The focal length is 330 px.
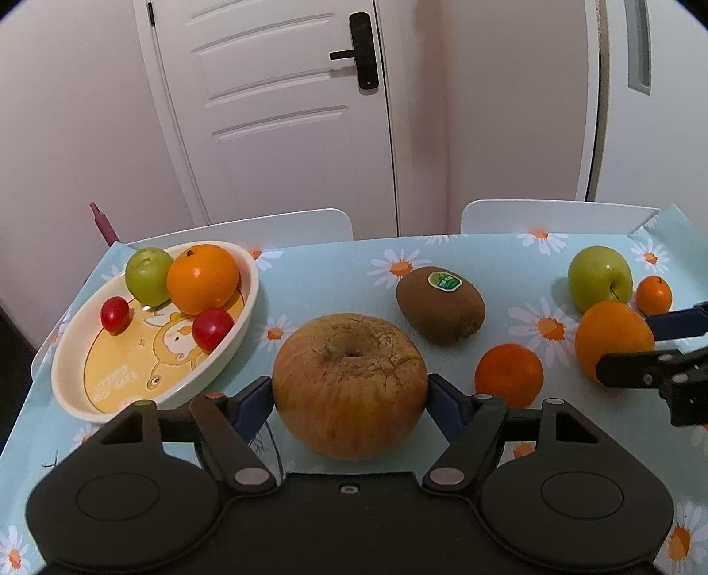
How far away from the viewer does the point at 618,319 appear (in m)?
0.14

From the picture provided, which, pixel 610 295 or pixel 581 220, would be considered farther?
pixel 581 220

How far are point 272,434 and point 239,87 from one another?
115.7 centimetres

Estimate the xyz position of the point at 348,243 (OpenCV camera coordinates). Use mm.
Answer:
(-2, -59, 311)

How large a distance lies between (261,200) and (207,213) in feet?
0.83

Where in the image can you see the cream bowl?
(67, 376)

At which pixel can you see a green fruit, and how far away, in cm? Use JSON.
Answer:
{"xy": [148, 274], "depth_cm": 24.8}

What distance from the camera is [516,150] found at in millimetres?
491

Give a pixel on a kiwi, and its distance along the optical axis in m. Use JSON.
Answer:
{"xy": [440, 304], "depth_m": 0.192}

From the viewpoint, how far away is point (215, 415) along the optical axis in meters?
0.09

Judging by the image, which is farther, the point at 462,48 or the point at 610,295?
the point at 462,48

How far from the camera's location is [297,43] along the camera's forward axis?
2.654ft

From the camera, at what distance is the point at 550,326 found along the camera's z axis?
0.21 metres

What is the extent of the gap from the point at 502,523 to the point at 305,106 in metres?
1.18

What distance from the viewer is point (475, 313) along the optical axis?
0.19 metres

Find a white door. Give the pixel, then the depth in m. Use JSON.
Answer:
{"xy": [275, 111], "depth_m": 0.975}

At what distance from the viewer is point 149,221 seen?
3.171ft

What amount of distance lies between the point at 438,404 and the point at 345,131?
1106mm

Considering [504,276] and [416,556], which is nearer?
[416,556]

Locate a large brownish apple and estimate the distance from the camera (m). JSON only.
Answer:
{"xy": [350, 385], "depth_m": 0.119}

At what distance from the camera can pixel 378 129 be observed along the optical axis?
3.321 ft

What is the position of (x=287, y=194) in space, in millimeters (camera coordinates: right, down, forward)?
(-237, -424, 1194)
